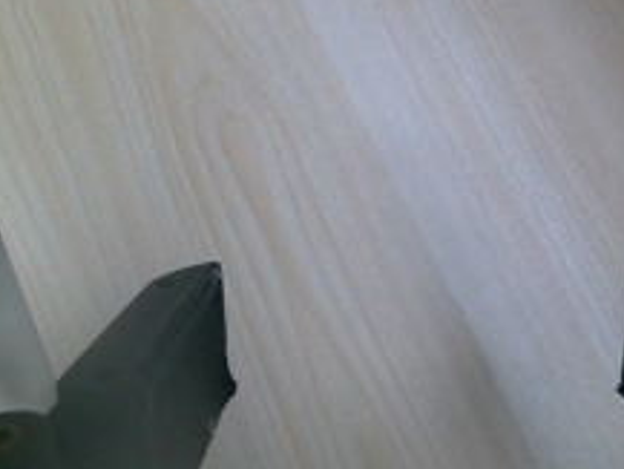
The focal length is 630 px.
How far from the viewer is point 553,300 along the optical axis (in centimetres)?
16.2

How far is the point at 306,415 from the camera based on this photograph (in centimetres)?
16.6

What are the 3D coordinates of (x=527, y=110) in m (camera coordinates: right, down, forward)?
(0.061, -0.035, 0.174)

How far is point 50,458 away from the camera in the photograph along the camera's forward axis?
0.06 metres

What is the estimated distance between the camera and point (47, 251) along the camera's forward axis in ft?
0.61

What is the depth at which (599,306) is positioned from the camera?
0.16 metres

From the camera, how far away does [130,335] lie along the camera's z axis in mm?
83

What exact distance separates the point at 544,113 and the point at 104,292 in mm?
134

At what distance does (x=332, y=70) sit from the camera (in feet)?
0.61

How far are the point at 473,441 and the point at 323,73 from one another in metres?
0.11

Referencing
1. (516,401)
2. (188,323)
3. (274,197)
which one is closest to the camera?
(188,323)

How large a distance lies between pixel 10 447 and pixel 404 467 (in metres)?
0.12

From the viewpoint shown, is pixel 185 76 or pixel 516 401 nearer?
pixel 516 401

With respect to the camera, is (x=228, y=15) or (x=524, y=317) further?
(x=228, y=15)

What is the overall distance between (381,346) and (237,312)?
0.133 feet

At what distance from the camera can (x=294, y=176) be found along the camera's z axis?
0.591ft

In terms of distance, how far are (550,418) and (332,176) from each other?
8.8 centimetres

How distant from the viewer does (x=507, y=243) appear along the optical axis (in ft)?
0.55

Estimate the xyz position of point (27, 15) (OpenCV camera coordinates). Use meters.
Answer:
(-0.086, -0.067, 0.202)

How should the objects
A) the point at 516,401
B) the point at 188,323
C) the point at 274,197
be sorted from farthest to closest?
1. the point at 274,197
2. the point at 516,401
3. the point at 188,323

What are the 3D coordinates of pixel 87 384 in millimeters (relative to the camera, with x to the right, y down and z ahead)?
(-25, 17, 73)

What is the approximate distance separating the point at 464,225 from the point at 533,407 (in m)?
0.05

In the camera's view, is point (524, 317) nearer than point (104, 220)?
Yes
